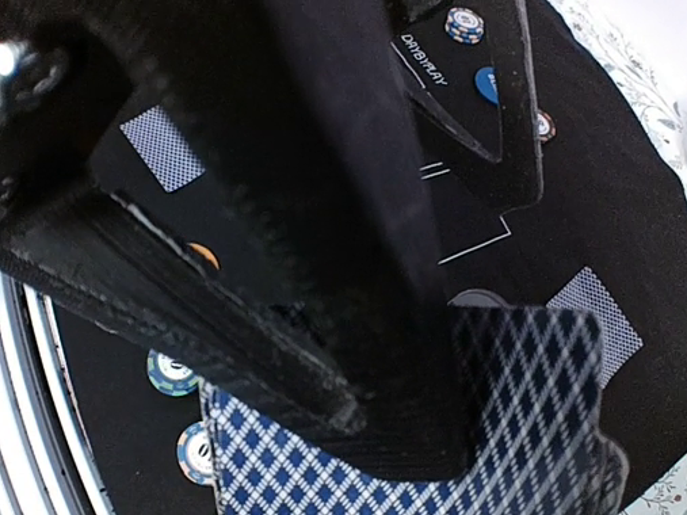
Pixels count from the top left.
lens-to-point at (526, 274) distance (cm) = 35
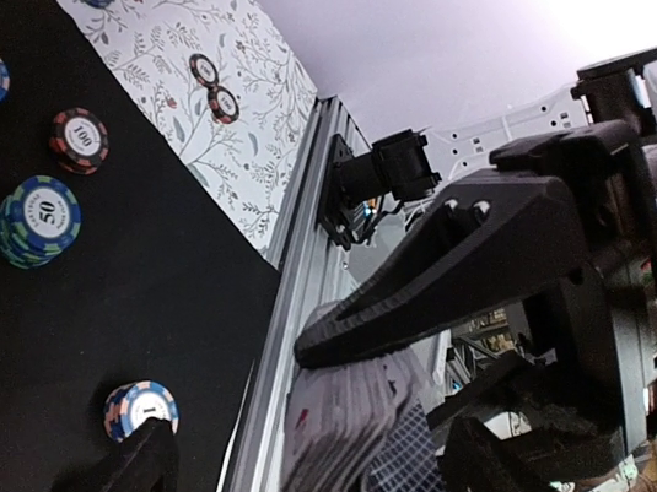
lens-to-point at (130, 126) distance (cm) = 27
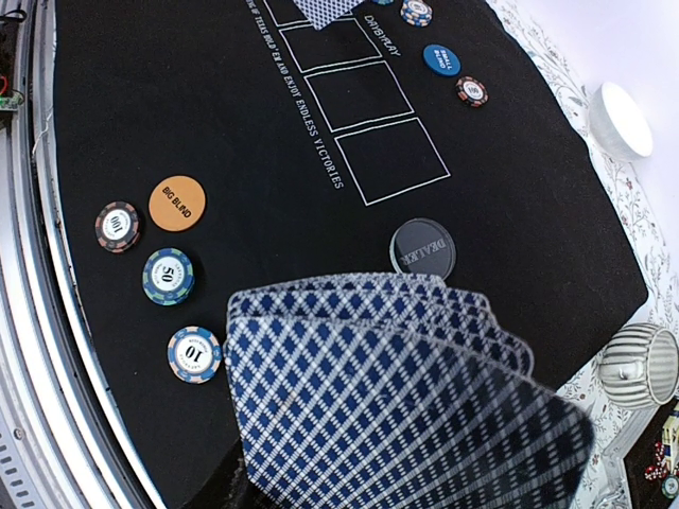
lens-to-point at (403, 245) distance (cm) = 31
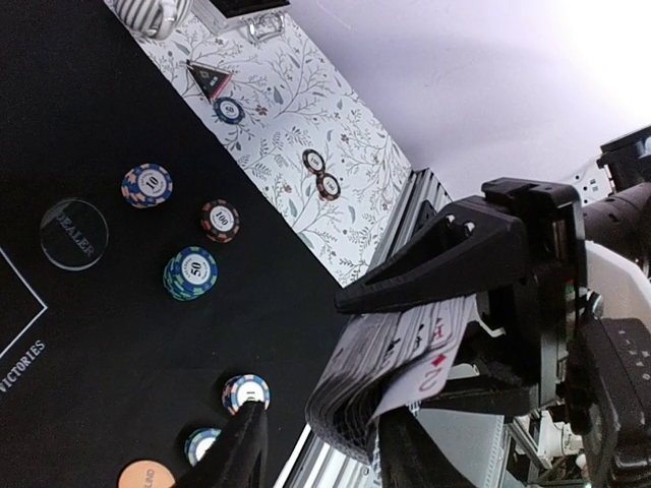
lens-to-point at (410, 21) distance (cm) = 56
